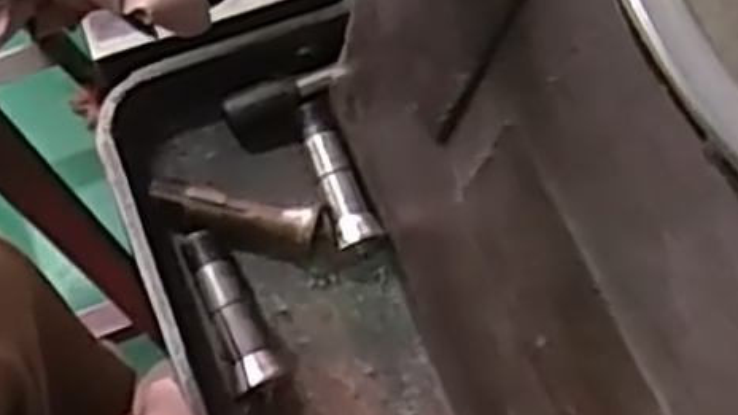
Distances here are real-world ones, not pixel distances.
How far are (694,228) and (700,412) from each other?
0.053 m

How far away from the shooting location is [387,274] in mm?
500

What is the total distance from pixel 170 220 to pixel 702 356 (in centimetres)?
27.3

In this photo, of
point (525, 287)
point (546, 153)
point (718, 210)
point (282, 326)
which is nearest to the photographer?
point (718, 210)

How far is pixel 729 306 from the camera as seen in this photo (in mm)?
263

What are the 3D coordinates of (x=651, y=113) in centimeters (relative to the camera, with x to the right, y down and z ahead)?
(6.8, -2.3, 27.4)

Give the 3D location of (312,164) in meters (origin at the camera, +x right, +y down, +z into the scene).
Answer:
(-0.025, -0.019, 0.510)

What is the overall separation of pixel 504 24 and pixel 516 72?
0.046ft

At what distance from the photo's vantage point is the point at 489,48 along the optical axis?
0.335m

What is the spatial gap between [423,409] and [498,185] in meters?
0.155

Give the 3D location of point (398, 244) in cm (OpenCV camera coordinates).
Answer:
(1.3, 1.6, 49.2)

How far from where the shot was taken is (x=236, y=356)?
46.9 centimetres

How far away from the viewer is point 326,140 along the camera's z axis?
0.508 metres

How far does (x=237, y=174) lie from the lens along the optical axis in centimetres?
52.0

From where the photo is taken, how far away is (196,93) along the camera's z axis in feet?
1.678

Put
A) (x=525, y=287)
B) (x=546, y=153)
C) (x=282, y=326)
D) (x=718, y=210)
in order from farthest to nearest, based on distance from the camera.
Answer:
(x=282, y=326)
(x=525, y=287)
(x=546, y=153)
(x=718, y=210)

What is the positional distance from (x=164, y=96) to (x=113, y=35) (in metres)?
0.035

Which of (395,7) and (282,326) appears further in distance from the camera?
(282,326)

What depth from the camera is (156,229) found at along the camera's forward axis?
494 millimetres

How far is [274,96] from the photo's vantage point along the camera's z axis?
0.509 metres

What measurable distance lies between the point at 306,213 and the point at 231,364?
7.1 centimetres

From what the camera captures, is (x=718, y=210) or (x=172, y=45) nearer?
(x=718, y=210)

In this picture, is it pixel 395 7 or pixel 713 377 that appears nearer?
pixel 713 377
